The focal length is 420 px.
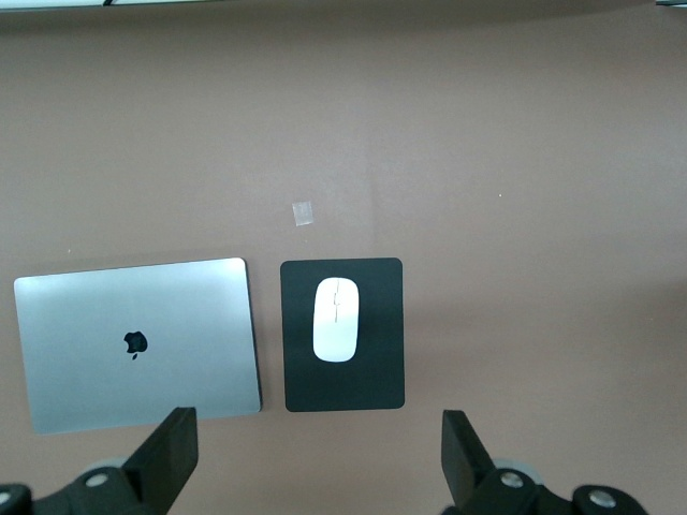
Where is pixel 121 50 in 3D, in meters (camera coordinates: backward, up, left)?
(-0.535, 0.274, 0.292)

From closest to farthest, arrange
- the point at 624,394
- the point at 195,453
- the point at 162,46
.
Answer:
1. the point at 195,453
2. the point at 162,46
3. the point at 624,394

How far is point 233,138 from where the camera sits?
1.787ft

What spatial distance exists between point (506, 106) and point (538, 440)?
18.10 inches

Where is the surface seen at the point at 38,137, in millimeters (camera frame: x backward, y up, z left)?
(-539, 163, 404)

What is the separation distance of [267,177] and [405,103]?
20.6cm

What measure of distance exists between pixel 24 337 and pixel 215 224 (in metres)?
0.292

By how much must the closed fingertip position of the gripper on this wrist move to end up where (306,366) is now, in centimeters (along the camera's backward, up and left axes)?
(-39.9, -7.9, 4.4)

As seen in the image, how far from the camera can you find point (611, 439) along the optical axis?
57.8cm

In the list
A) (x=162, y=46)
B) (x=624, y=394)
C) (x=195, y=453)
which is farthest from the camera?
(x=624, y=394)

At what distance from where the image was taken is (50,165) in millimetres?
541

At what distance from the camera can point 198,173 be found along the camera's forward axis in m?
0.546

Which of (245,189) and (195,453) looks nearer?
(195,453)

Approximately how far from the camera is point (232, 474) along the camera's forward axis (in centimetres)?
56.9

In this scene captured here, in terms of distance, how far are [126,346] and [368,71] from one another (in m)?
0.482

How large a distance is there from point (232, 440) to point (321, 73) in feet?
1.664

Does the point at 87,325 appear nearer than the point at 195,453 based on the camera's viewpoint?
No

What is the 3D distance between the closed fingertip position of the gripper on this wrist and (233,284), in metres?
0.406

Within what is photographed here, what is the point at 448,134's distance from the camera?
55.0cm

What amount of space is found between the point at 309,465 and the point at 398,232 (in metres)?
0.342

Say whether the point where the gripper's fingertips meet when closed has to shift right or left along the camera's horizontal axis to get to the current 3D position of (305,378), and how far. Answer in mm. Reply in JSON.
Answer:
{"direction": "left", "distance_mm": 46}

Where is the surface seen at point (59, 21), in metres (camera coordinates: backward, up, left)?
(-0.531, 0.309, 0.369)

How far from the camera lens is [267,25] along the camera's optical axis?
537mm

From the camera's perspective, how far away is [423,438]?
573 millimetres

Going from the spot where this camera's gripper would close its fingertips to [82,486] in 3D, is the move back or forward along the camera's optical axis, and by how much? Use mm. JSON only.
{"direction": "back", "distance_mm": 62}

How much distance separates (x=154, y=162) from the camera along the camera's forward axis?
54.4 centimetres

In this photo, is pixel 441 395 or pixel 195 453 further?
pixel 441 395
